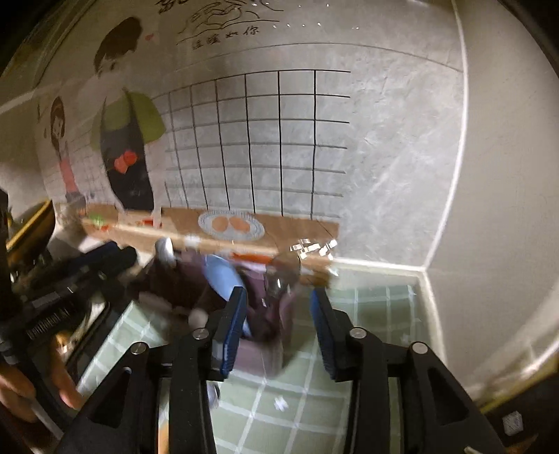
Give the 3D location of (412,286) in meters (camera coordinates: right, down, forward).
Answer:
(0.203, 0.075, 0.277)

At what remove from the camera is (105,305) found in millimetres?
282

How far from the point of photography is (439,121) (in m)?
0.167

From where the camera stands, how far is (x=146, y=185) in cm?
33.8

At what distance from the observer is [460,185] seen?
0.187 metres

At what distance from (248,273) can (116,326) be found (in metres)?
0.261

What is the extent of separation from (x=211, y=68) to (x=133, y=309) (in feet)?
1.254

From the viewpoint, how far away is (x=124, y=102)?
246mm

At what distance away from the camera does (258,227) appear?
1.052 ft

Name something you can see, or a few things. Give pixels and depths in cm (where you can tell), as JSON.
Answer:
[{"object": "green checked counter", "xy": [367, 314], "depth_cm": 27.9}, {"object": "holder", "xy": [269, 314]}, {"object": "blue spoon", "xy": [220, 276], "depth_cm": 21.0}]

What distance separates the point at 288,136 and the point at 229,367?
0.239m

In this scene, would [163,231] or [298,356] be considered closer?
[298,356]

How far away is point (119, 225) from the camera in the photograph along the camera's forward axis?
433mm

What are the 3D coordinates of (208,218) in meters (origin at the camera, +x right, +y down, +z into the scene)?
(-0.115, -0.031, 0.338)

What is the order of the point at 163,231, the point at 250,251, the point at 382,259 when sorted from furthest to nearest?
the point at 163,231 > the point at 250,251 > the point at 382,259

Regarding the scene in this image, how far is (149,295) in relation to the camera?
0.643 feet

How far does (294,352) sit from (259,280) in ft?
0.373

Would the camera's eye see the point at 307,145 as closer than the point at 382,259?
Yes
